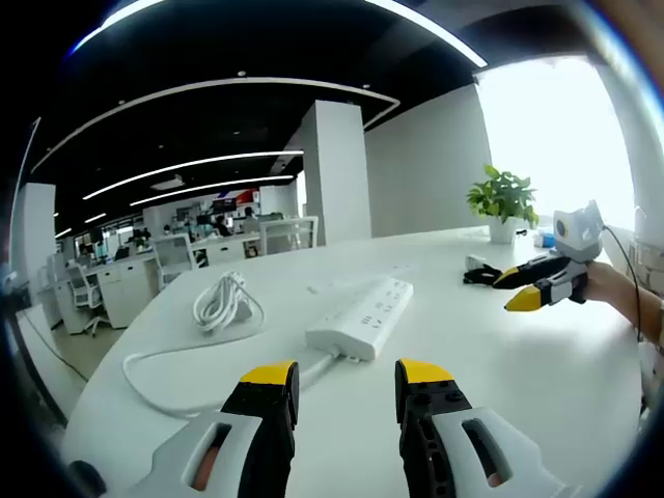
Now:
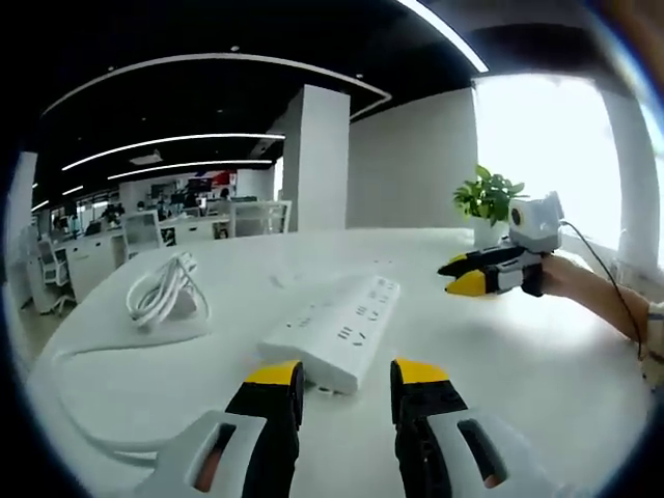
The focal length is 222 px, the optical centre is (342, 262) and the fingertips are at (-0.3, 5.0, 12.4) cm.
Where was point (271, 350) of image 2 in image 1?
[314, 335]
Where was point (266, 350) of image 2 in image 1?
[310, 336]
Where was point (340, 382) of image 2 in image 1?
[364, 352]
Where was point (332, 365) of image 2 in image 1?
[359, 340]
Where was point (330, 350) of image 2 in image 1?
[356, 331]
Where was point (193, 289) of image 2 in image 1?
[248, 300]
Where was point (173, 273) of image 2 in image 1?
[229, 288]
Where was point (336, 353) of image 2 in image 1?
[360, 333]
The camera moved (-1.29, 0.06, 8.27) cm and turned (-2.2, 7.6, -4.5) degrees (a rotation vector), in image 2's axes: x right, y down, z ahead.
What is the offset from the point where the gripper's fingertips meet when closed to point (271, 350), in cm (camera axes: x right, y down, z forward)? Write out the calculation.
In image 1: (314, 335)
Lens distortion: too large to triangulate
Depth ~ 16.2 cm
Right of the camera ~ -5.7 cm
Down from the camera ~ 7.0 cm
Offset = (right, down, depth) - fingertips = (-5.7, 7.0, 16.2) - (-0.3, 5.0, 12.4) = (-5.4, 2.0, 3.8) cm
Between the fingers? no
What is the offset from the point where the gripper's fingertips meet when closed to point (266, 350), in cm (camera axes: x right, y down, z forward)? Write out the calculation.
In image 1: (310, 336)
Lens distortion: too large to triangulate
Depth ~ 16.4 cm
Right of the camera ~ -6.3 cm
Down from the camera ~ 7.1 cm
Offset = (right, down, depth) - fingertips = (-6.3, 7.1, 16.4) - (-0.3, 5.0, 12.4) = (-6.0, 2.1, 4.0) cm
Between the fingers? no
